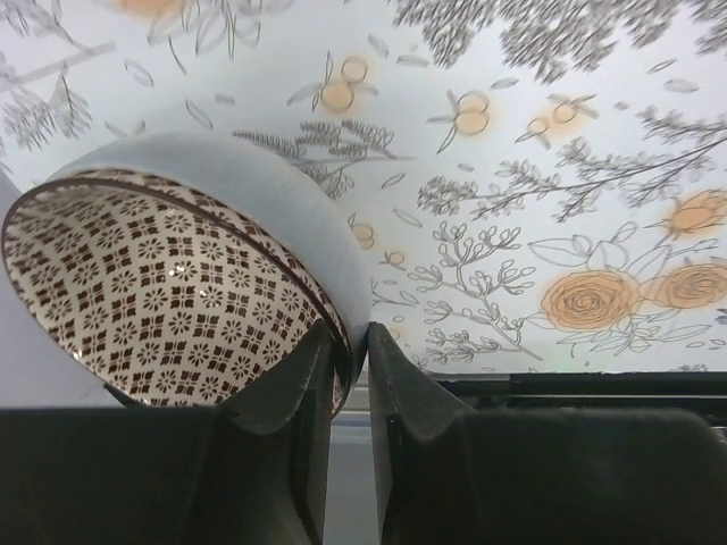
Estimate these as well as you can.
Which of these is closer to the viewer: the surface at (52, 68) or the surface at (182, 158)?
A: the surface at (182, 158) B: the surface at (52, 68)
A: the surface at (182, 158)

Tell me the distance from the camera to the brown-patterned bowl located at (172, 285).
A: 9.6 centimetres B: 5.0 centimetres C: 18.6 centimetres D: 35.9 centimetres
C: 18.6 centimetres

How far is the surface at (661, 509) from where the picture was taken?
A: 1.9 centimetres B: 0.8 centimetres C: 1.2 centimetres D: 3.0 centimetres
D: 3.0 centimetres

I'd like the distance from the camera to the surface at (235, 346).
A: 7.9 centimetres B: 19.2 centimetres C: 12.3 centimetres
B: 19.2 centimetres

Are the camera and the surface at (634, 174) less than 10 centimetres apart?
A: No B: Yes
A: No

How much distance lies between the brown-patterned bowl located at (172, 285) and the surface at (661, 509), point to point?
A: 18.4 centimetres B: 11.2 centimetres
A: 18.4 centimetres

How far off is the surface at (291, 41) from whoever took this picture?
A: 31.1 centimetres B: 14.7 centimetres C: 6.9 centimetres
B: 14.7 centimetres

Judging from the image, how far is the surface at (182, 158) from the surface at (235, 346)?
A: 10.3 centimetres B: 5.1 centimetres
A: 10.3 centimetres

